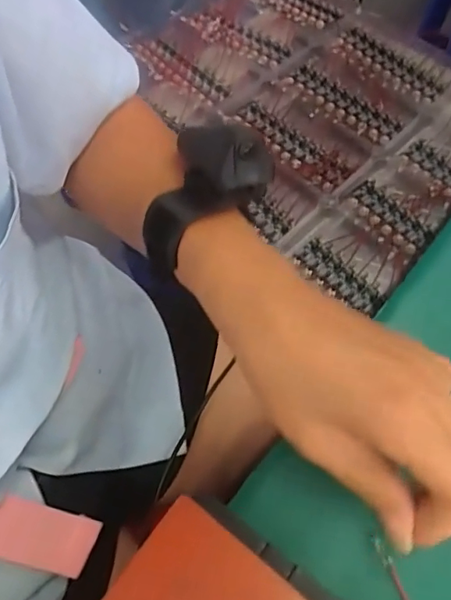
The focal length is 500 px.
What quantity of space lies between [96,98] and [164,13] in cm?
74.6

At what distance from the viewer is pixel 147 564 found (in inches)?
8.84

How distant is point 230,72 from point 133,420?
0.45 meters

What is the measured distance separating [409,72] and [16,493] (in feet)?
2.02

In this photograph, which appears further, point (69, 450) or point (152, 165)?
point (69, 450)

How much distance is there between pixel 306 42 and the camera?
0.64 metres

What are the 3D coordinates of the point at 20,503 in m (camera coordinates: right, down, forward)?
(-0.117, 0.116, 0.316)

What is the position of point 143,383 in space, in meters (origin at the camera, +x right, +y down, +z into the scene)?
(-0.066, 0.068, 0.434)

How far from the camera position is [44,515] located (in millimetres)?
322

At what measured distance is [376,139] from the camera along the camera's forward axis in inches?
22.34

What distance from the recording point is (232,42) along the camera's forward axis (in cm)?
64.7

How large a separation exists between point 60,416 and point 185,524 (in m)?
0.14

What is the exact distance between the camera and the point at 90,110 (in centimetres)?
29.1

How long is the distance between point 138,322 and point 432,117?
426 mm

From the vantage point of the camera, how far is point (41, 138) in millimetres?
278

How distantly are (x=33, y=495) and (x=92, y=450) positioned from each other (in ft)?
0.16

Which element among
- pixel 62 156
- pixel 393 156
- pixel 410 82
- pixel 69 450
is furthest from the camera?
pixel 410 82

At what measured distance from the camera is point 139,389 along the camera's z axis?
42.7 centimetres

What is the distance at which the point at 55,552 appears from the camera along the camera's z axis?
323mm

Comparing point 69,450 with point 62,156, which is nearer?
point 62,156

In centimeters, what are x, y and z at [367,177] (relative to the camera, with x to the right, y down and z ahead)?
(16.0, -13.9, 54.7)

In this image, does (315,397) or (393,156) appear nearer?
(315,397)

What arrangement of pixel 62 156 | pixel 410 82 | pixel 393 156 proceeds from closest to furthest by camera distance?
pixel 62 156 → pixel 393 156 → pixel 410 82
